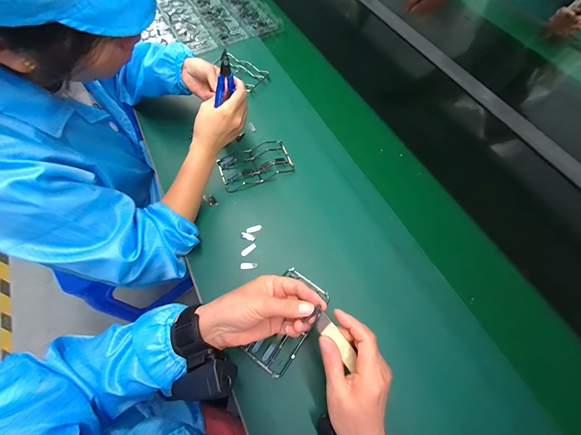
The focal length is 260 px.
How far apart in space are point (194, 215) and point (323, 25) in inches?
86.14

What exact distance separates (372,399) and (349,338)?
59 millimetres

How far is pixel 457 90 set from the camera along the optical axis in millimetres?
1099

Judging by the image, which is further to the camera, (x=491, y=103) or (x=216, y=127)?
(x=491, y=103)

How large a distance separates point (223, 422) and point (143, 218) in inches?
15.46

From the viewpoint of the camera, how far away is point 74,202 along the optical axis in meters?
0.335

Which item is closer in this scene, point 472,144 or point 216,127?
point 216,127

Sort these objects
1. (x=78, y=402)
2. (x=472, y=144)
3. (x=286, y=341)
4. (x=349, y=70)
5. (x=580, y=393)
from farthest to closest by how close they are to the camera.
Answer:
(x=349, y=70) > (x=472, y=144) > (x=580, y=393) > (x=286, y=341) > (x=78, y=402)

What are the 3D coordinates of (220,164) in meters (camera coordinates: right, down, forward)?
(-0.149, -0.113, 0.546)

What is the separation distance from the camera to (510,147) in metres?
1.119

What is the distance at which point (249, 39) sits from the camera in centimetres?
74.1

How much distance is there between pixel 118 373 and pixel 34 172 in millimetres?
244

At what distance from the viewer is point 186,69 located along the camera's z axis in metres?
0.500

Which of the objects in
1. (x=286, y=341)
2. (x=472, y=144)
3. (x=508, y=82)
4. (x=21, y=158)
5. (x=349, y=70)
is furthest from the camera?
(x=349, y=70)

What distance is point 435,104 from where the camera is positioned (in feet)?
3.794

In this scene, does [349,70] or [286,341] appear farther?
[349,70]

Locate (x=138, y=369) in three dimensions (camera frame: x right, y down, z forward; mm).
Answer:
(-166, 166, 279)

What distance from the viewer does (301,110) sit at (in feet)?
2.021

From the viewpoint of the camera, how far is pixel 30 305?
115.9 centimetres

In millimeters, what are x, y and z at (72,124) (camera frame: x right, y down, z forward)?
(-315, -135, 370)

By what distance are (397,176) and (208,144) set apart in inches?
16.34

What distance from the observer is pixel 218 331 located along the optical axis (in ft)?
0.928

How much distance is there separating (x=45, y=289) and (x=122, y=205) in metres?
1.245
